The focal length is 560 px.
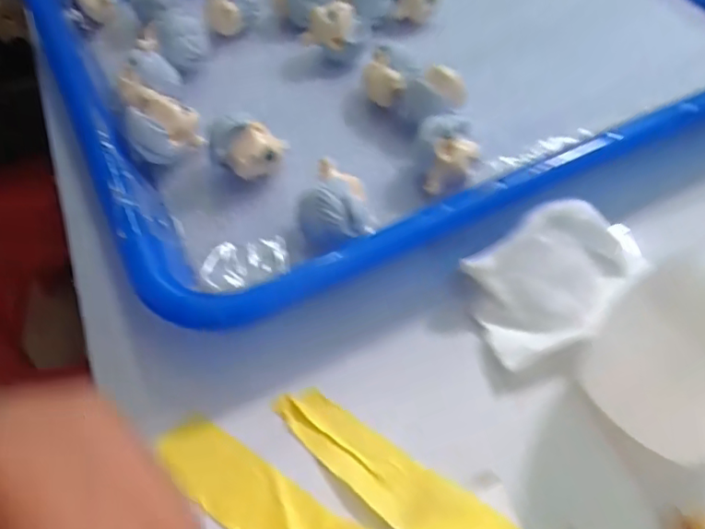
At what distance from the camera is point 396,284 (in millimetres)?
181

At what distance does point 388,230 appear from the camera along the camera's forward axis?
0.577ft

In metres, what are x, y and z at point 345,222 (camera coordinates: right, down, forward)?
(-0.002, -0.014, 0.181)

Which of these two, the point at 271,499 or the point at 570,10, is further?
the point at 570,10

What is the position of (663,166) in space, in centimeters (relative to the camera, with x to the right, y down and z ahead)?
(12.0, -3.8, 21.8)

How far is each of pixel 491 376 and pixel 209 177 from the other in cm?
12.5

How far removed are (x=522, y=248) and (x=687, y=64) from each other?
0.531 feet

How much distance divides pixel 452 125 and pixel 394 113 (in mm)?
44

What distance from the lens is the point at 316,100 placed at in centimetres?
24.6

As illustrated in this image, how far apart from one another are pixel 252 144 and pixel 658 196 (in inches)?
6.26

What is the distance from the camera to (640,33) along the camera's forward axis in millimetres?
283

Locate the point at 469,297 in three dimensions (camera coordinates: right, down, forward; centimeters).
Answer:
(3.9, 1.1, 18.8)

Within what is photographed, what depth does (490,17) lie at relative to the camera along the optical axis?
272 millimetres

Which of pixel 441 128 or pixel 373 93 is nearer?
pixel 441 128

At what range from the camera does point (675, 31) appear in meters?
0.281

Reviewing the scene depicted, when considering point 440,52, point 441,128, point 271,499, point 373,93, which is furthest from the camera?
point 440,52

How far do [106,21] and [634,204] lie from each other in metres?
0.257

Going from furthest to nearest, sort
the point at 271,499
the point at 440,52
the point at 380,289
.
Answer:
1. the point at 440,52
2. the point at 380,289
3. the point at 271,499

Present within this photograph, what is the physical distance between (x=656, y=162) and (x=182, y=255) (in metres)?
0.180

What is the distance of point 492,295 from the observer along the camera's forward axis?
186mm

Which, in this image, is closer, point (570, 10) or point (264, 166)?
point (264, 166)

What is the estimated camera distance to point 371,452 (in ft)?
0.536

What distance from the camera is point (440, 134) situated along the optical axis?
0.203 metres
